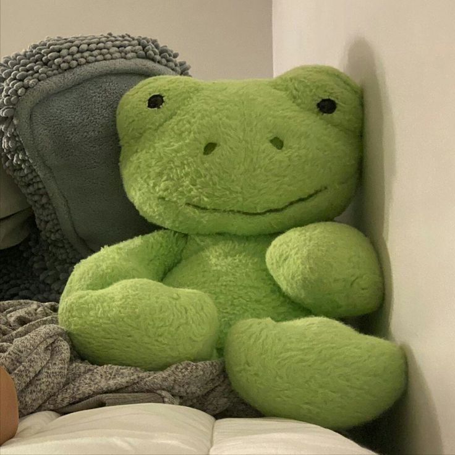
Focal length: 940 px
The breadth of the plush frog leg at (313, 371) is about 7 centimeters.
The object referred to as the plush frog head at (242, 149) is roughly 18 centimeters long.
